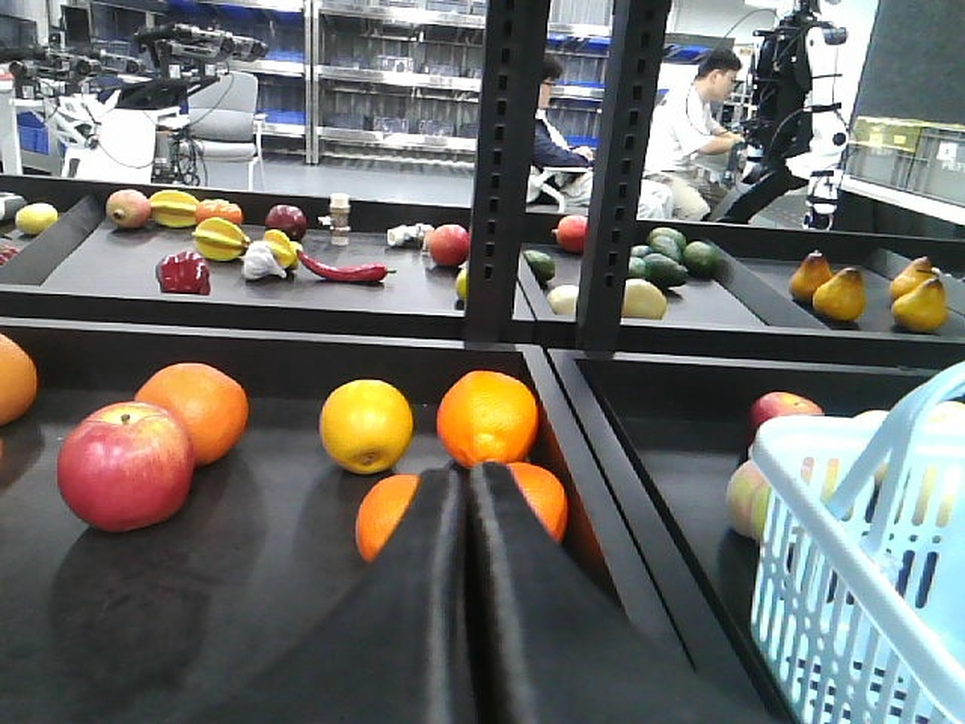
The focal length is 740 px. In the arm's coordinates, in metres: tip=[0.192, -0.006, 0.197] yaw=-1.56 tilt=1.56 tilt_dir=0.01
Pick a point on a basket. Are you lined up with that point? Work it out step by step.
Basket: pixel (860, 589)
Going straight down, the gripper lands: below the image
Gap right in the image ≈ 0.202 m
Gap up in the image ≈ 0.172 m
Image right, in the arm's axes = (cos(yaw), sin(yaw)) = (cos(-1.56), sin(-1.56)) = (0.011, -1.000)
Image up, in the arm's axes = (-sin(yaw), cos(yaw)) = (1.000, 0.011)
Move = gap right × image right + gap up × image up = 0.202 × (0.011, -1.000) + 0.172 × (1.000, 0.011) = (0.174, -0.200) m
New position = tip + move = (0.192, -0.006) + (0.174, -0.200) = (0.366, -0.206) m
Length of the move = √(0.174² + (-0.200)²) = 0.265 m
Lined up (within 0.02 m)? 0.265 ≥ 0.02, so no
